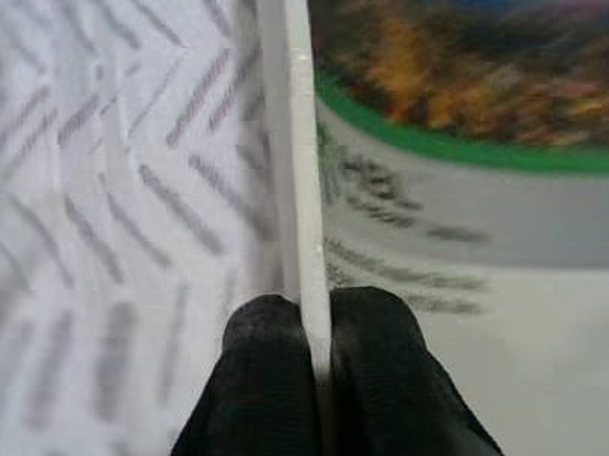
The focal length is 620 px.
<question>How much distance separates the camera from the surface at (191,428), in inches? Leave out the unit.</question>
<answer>2.7</answer>
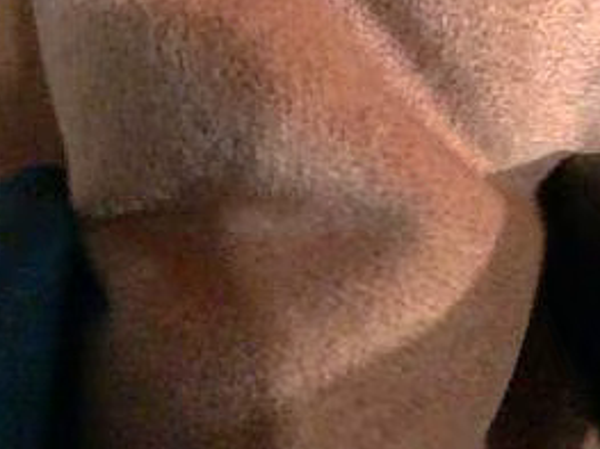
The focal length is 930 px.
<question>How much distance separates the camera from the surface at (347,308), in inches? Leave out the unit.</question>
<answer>2.9</answer>
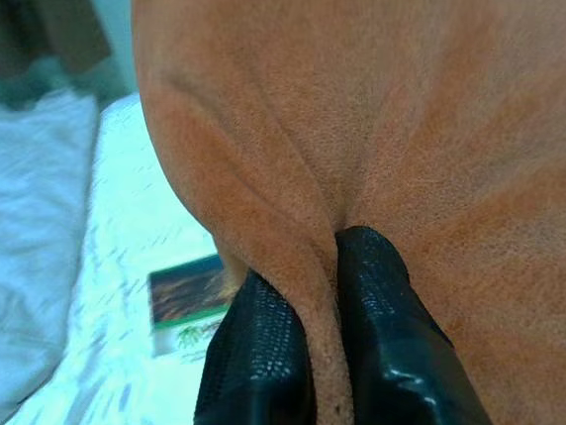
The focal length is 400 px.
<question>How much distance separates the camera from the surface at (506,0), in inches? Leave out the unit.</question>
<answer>4.4</answer>
